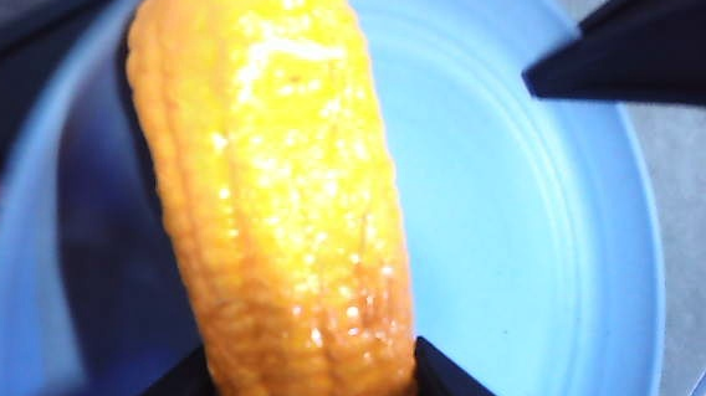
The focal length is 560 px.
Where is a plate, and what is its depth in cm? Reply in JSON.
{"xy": [527, 200], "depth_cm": 20.7}
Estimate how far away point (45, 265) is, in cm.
11.9
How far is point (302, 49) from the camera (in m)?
0.09
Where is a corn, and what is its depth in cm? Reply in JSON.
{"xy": [249, 70], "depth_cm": 8.6}
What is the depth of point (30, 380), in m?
0.12
